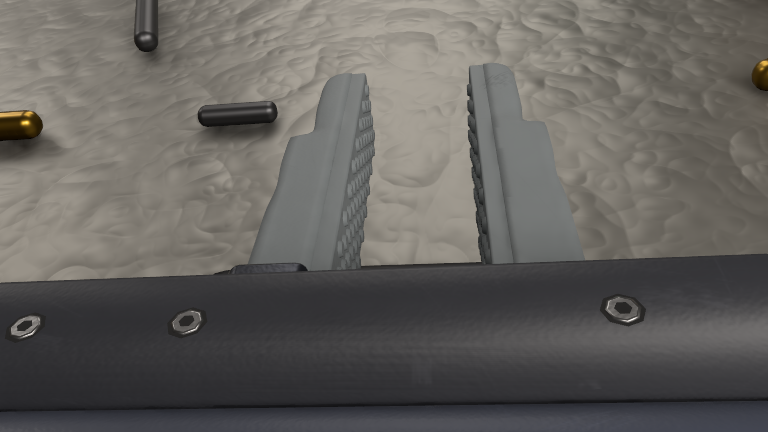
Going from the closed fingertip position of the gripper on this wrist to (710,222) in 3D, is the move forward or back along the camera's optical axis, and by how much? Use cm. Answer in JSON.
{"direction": "forward", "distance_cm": 7.1}

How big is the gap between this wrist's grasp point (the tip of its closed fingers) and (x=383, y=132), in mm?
138

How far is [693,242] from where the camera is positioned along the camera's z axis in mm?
226

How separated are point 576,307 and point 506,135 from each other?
5.9 centimetres

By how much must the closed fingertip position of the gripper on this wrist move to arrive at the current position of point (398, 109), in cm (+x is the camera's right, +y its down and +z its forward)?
(-0.2, -2.4, 15.0)

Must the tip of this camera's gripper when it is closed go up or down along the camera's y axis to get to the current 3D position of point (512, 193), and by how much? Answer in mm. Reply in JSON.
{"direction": "down", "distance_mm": 25}

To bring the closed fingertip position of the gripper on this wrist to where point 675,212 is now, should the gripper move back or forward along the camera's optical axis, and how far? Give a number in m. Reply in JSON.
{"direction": "forward", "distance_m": 0.077}

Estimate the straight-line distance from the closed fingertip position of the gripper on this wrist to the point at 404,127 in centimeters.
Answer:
13.9

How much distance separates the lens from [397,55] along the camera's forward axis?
1.159 feet

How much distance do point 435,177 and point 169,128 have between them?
143 mm

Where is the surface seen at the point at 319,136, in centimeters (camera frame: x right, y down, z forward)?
(-1.3, -1.7, 13.2)

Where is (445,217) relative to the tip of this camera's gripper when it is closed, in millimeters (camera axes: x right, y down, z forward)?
(15, 29, 88)

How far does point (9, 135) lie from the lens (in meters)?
0.320

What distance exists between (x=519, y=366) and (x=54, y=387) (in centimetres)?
5.1

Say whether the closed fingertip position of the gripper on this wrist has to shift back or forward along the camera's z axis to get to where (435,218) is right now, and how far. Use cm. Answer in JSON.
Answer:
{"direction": "forward", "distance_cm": 8.8}

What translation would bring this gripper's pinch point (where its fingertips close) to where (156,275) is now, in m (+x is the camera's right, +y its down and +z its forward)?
(-0.096, 0.051, 0.080)

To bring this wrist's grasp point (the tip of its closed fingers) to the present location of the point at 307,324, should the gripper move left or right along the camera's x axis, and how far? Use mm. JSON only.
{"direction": "left", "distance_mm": 18}

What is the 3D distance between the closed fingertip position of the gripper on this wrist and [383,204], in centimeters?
10.1

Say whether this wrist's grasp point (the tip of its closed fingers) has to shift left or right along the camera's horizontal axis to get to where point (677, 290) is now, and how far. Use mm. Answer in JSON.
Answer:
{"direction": "right", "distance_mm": 24}

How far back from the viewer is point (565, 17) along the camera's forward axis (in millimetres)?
367
